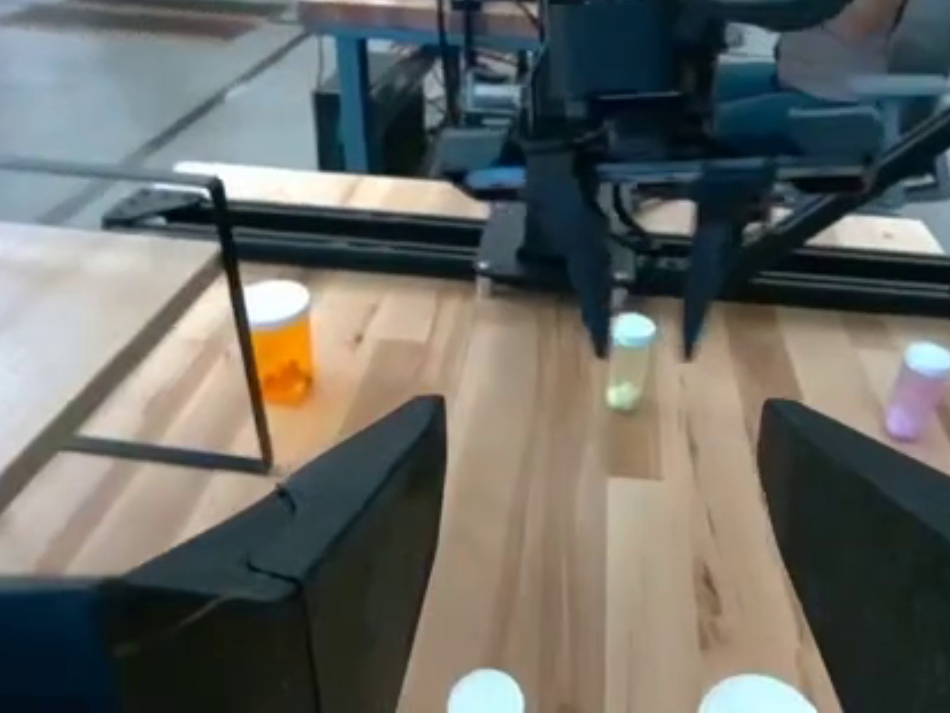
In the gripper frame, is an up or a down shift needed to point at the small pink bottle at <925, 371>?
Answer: down
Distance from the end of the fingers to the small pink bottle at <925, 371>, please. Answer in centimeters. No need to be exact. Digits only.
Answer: 39
